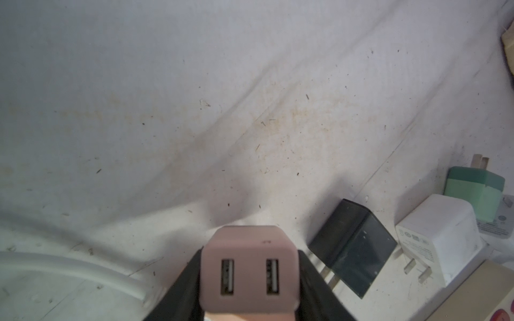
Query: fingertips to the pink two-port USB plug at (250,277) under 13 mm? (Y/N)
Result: N
